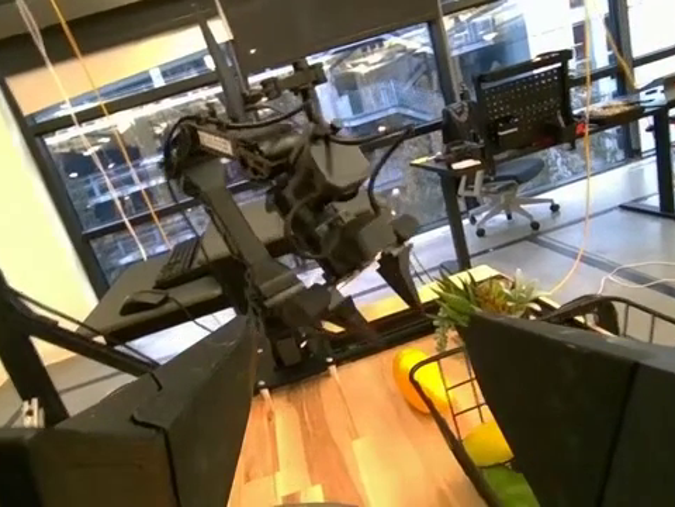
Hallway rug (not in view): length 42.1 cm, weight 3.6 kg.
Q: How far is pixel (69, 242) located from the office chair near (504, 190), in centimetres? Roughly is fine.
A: Approximately 335 centimeters.
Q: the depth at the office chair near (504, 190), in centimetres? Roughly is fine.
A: Roughly 351 centimeters from the viewpoint.
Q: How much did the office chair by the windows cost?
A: Can't tell from the photo.
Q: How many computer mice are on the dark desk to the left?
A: There is one computer mouse on that desk.
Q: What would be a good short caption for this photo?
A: Robot arm over a wooden table in an office
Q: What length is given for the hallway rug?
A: The hallway rug's length is given as 42.1 cm.
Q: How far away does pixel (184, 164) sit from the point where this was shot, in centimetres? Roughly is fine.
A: 66 centimeters or so.
